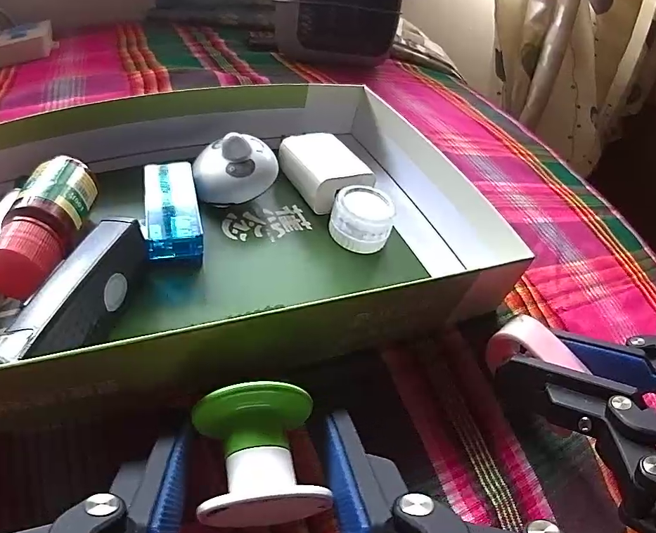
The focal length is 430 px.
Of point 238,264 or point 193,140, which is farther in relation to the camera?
point 193,140

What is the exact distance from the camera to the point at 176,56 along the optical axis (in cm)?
34.2

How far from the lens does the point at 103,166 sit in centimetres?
19.5

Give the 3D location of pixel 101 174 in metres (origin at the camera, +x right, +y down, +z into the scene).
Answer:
(-0.111, -0.049, 0.193)

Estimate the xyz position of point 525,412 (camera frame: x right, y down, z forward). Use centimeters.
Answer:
(8.1, 5.5, 15.3)

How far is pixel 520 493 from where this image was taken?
0.128m

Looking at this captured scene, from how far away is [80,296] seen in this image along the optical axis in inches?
4.38

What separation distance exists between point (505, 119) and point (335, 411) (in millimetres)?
386

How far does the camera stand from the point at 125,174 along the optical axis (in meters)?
0.196

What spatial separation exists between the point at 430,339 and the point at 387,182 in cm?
10.2

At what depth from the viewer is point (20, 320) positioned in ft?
0.322

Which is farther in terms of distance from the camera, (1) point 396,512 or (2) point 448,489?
(2) point 448,489

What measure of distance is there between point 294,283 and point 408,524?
0.111 metres

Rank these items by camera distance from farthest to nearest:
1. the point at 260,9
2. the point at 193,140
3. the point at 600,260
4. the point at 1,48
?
the point at 260,9 > the point at 1,48 > the point at 600,260 > the point at 193,140

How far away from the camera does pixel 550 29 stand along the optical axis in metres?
0.455

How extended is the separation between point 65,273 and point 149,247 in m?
0.039

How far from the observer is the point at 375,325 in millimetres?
143

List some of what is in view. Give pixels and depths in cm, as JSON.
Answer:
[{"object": "blue case", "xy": [171, 212], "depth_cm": 16.0}, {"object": "spool", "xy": [259, 466], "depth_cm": 9.3}, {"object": "green box", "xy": [115, 389], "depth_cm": 10.5}, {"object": "heater", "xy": [340, 1], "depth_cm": 33.6}, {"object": "white block", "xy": [323, 167], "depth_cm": 19.5}, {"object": "red-lidded jar", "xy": [38, 233], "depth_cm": 12.2}]
